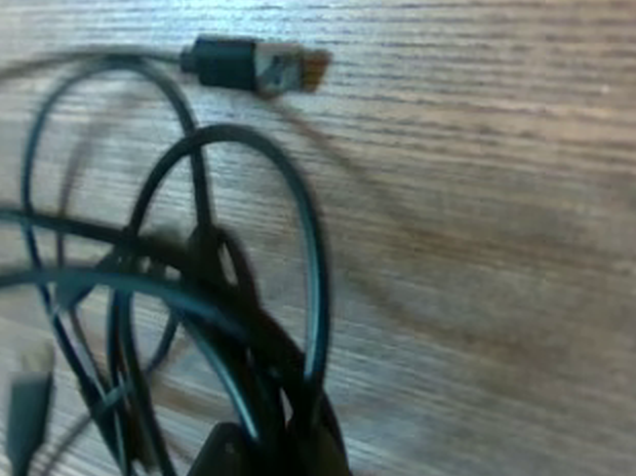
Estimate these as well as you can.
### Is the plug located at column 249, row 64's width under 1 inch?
Yes

